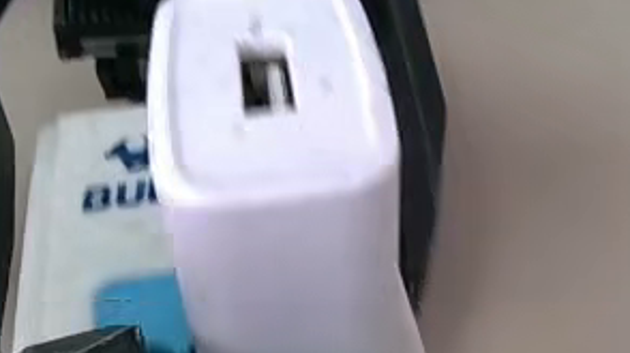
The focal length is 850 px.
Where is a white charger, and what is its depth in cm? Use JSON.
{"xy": [266, 95], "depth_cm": 10.5}
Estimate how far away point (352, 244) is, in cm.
9.4
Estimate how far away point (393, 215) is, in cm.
9.6
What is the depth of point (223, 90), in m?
0.099
